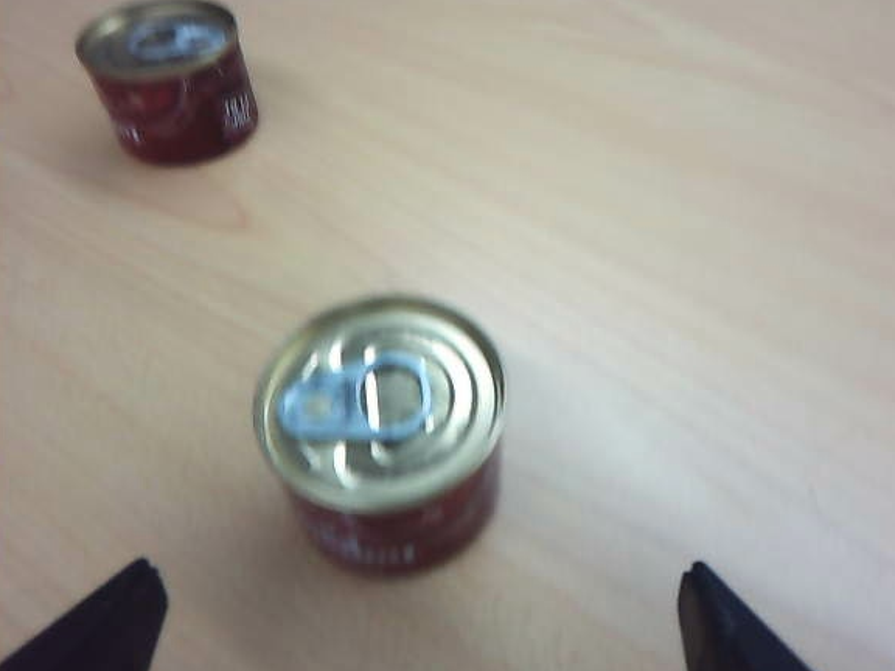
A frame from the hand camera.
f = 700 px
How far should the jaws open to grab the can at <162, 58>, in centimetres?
Somewhere near 4.9 cm.
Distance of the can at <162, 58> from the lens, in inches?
9.6 in from the camera.
